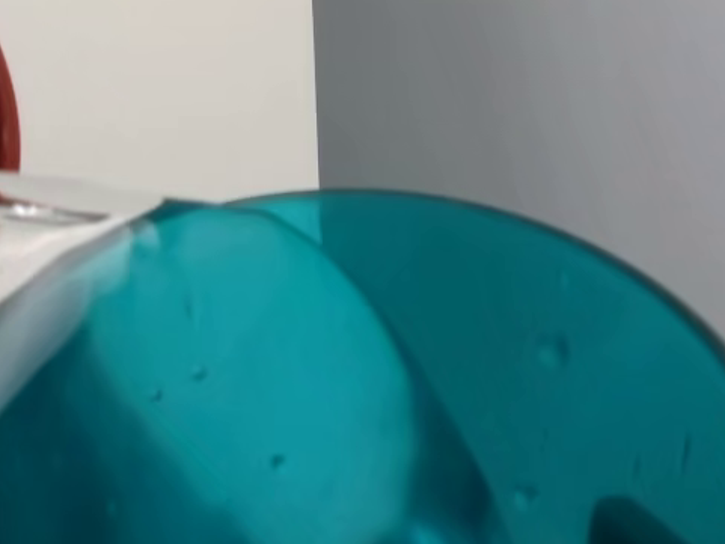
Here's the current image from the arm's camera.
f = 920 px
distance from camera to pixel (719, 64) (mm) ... 360
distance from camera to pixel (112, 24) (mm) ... 264
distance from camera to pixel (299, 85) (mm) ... 326
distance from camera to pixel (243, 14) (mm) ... 308
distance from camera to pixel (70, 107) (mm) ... 248
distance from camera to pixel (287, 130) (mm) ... 318
